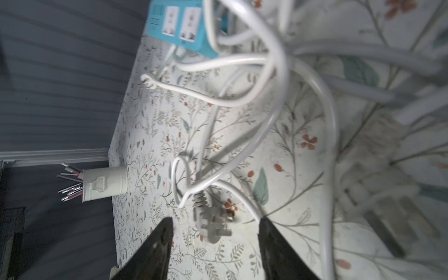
### distance gripper fingertips→the blue power strip? (Unit: metres) Digits only.
0.241

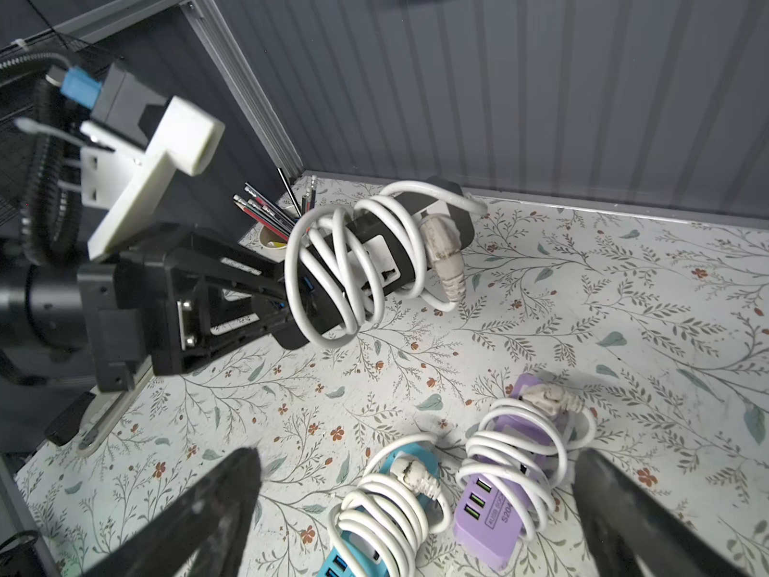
### distance gripper fingertips→the purple power strip? (Unit: metres) Digits only.
0.210

